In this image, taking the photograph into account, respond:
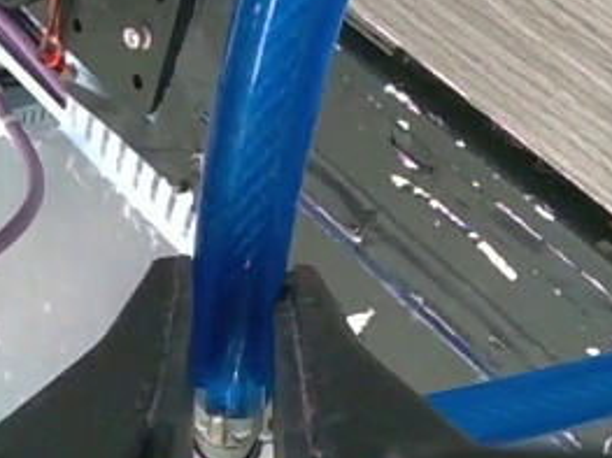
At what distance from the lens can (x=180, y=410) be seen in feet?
0.331

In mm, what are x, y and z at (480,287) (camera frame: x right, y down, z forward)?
(53, 17, 313)

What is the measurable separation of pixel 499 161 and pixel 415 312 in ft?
0.200

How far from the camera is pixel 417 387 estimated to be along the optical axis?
34.1 cm

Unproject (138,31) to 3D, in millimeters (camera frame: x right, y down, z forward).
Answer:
(-62, -73, 367)

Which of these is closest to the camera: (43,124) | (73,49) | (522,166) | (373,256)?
(522,166)

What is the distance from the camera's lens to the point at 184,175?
1.276 ft

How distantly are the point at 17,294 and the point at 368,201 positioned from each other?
0.853 ft

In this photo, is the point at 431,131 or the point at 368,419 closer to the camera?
the point at 368,419

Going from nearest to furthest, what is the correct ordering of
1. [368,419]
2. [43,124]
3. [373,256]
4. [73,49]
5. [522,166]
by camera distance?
[368,419], [522,166], [373,256], [73,49], [43,124]

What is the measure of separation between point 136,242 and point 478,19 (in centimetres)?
20.3

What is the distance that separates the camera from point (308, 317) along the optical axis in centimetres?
11.7

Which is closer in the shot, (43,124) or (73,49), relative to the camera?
(73,49)

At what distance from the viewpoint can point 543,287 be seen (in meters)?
0.298

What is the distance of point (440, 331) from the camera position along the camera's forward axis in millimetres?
326

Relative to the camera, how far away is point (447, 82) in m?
0.296

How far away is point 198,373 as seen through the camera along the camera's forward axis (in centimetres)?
13.1

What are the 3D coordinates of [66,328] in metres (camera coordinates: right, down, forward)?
(-0.119, 0.049, 0.498)

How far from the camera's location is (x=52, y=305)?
1.644 ft

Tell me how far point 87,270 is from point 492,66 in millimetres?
249

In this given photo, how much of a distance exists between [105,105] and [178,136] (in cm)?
4.4

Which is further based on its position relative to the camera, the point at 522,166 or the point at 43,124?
the point at 43,124

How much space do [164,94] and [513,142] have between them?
0.486ft
